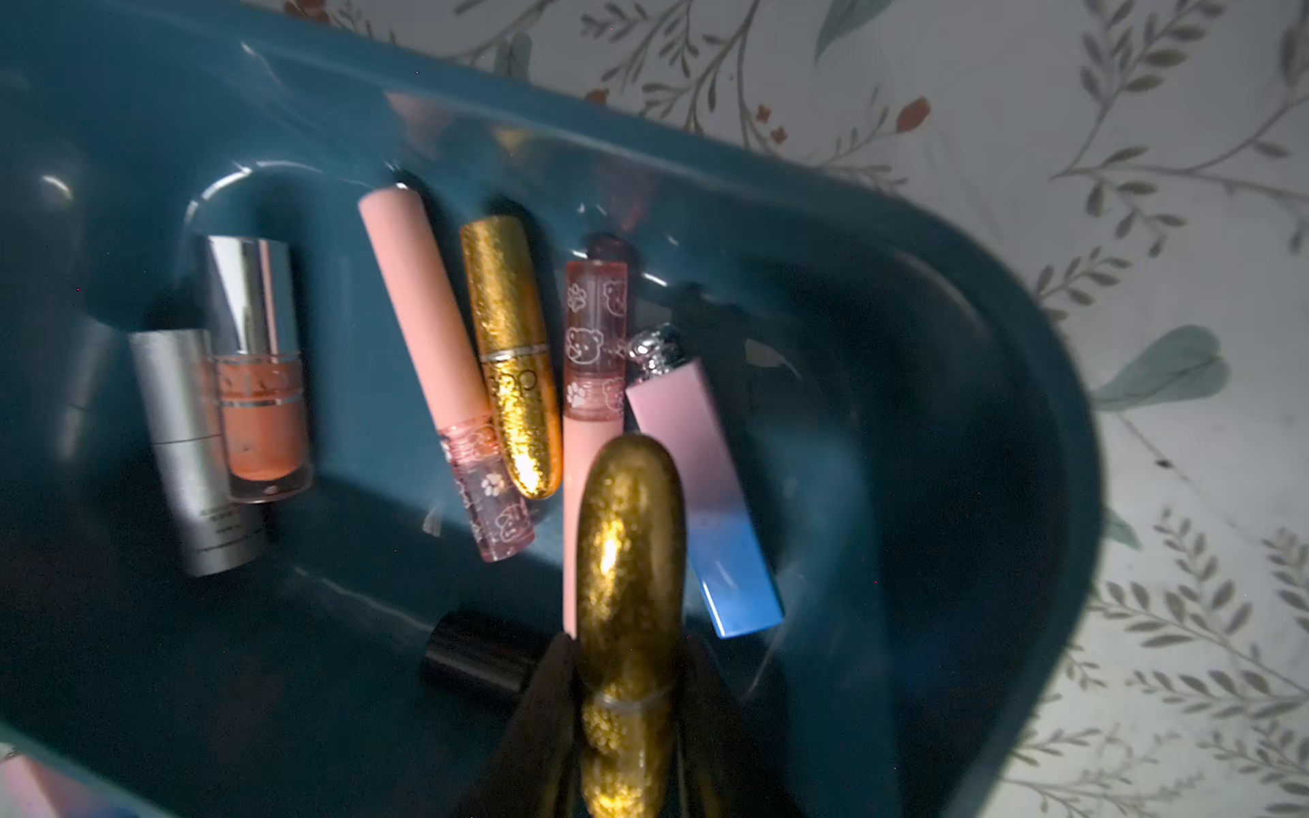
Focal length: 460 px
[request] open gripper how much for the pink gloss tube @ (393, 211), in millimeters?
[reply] About 16 millimeters
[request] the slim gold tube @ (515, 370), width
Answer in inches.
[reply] About 0.7 inches
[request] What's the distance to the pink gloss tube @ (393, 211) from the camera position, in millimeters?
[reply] About 122 millimeters
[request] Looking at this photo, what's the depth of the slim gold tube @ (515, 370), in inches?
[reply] About 4.8 inches
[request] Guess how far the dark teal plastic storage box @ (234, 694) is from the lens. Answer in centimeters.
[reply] About 14.4 centimeters
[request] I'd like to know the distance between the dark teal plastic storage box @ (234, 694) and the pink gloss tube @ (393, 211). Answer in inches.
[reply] About 5.8 inches
